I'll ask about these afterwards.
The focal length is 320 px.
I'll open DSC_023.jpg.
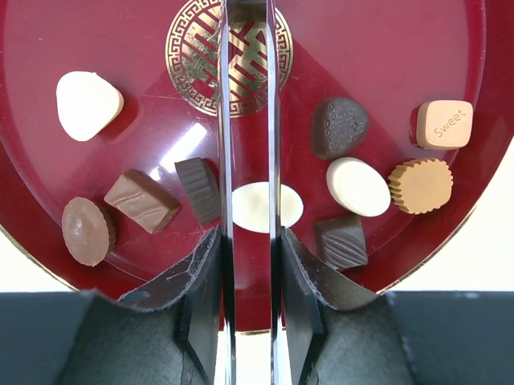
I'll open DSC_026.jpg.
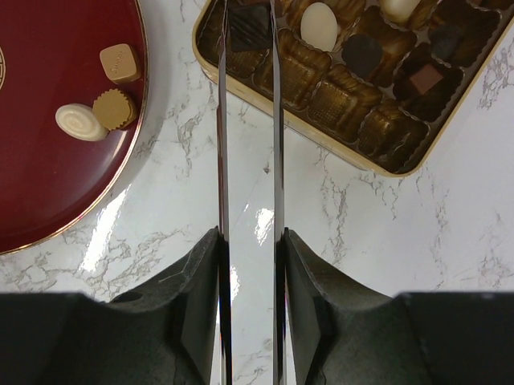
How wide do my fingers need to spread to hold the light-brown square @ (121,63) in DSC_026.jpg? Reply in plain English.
A grasp on the light-brown square @ (121,63) in DSC_026.jpg requires a jaw opening of about 0.025m.

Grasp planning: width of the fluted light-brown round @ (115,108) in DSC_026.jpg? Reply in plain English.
From the image, the width of the fluted light-brown round @ (115,108) in DSC_026.jpg is estimated at 0.030m.

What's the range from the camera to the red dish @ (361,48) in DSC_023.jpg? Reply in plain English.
The z-distance from the camera to the red dish @ (361,48) in DSC_023.jpg is 0.172m.

